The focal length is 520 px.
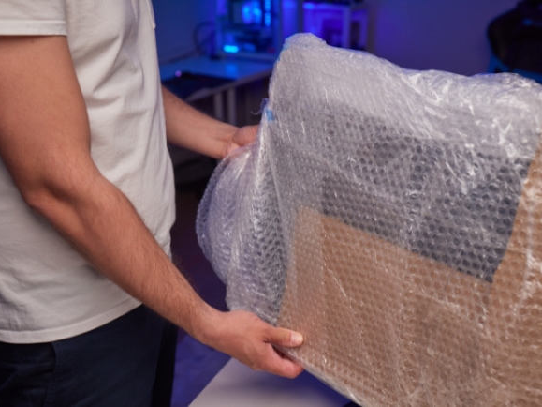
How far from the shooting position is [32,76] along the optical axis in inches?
21.2

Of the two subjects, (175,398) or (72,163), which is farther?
(175,398)

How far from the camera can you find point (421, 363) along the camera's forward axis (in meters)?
0.56

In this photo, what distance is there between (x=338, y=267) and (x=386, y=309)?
8 cm

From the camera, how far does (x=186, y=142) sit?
97cm

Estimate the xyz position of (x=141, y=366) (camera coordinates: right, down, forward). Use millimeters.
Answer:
(-203, 256, 814)

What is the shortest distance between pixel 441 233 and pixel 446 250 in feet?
0.06

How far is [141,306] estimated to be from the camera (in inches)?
31.5

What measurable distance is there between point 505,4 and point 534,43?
1.72ft

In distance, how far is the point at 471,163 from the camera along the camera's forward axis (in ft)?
1.61

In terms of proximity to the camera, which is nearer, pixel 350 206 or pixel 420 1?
pixel 350 206

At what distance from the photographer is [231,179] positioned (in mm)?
746

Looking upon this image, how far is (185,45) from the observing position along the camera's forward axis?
324 centimetres

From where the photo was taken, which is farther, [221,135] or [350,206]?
[221,135]

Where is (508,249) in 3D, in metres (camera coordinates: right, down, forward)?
(0.22, 0.04, 0.48)

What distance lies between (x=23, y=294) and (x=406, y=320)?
1.63ft

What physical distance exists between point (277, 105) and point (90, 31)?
0.79 ft

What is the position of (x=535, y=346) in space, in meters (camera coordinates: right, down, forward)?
(0.25, 0.13, 0.48)

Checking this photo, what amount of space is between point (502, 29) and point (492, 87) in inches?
114

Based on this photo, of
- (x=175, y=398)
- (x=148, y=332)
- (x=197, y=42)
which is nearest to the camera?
(x=148, y=332)

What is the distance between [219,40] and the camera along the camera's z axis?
3.20m

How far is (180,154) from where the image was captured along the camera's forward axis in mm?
3122

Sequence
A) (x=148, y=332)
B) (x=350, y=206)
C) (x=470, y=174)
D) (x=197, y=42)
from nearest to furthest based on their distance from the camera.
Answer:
(x=470, y=174)
(x=350, y=206)
(x=148, y=332)
(x=197, y=42)
